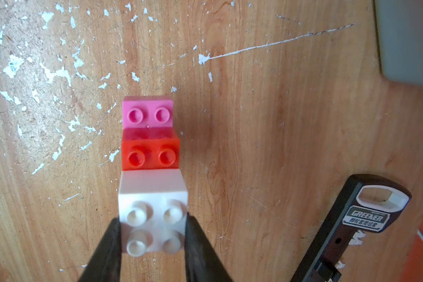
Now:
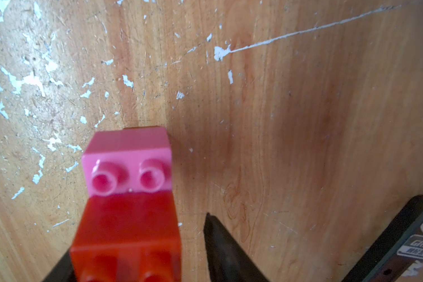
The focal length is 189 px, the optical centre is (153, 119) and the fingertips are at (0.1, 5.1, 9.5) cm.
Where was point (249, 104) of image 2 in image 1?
[224, 97]
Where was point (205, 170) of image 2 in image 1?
[192, 150]
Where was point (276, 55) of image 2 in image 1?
[242, 62]
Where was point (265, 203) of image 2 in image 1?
[240, 180]
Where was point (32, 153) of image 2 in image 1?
[55, 133]
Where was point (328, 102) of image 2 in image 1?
[280, 98]
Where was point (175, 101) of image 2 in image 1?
[170, 93]
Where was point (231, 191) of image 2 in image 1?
[213, 169]
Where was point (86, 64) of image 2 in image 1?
[104, 63]
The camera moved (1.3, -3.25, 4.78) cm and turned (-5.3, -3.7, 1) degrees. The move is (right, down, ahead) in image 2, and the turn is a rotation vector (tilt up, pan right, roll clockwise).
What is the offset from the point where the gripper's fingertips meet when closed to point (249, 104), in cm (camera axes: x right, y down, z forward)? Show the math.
Match in image 1: (224, 97)
Lens distortion: small
Corrected for the turn = (224, 97) rotated by (5.3, 3.7, -1) degrees = (239, 77)
Disparity in y = 77 - 104 = -27 px
Pixels from centre = 77 - 119 = -42 px
Depth = (focal length * move down - pixels from centre * move ahead) / disparity = (189 * (-3.25) - (-42) * 4.78) / (-27) = (-614.25 - (-200.76)) / (-27) = -413.49 / (-27) = 15.3 cm
Right of the camera = (x - centre x) * depth / focal length = (249 - 153) * 15.3 / 189 = 7.8 cm
Down from the camera = (y - centre y) * depth / focal length = (104 - 119) * 15.3 / 189 = -1.2 cm
From the fingertips = (right, down, depth) - fingertips = (7.8, -1.2, 15.3) - (0.1, 5.1, 9.5) = (7.7, -6.3, 5.8) cm
Between the fingers? no
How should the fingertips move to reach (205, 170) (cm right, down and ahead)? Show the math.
Match in image 1: (192, 150)
Lens distortion: small
Corrected for the turn = (192, 150) rotated by (5.3, 3.7, -1) degrees = (205, 132)
Disparity in y = 132 - 170 = -38 px
Pixels from centre = 132 - 119 = 13 px
Depth = (focal length * move down - pixels from centre * move ahead) / disparity = (189 * (-3.25) - 13 * 4.78) / (-38) = (-614.25 - 62.14) / (-38) = -676.39 / (-38) = 17.8 cm
Right of the camera ~ 4.9 cm
Down from the camera ~ 4.4 cm
From the fingertips = (right, down, depth) - fingertips = (4.9, 4.4, 17.8) - (0.1, 5.1, 9.5) = (4.8, -0.7, 8.3) cm
Between the fingers? no
